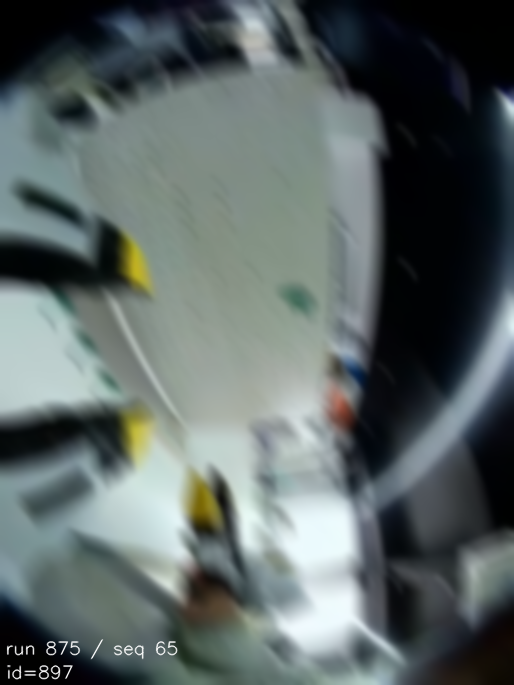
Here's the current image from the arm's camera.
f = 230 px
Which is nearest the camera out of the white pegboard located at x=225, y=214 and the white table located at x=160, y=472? The white pegboard
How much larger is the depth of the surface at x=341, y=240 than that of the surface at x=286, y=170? Around 1.780 m
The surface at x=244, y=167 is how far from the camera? Around 0.213 m
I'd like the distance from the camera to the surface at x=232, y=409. Around 0.508 m
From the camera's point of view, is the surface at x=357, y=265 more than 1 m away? Yes
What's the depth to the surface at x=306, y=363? Around 0.408 m
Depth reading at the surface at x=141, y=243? Around 0.275 m
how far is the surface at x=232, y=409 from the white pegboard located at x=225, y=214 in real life Around 0.404 m
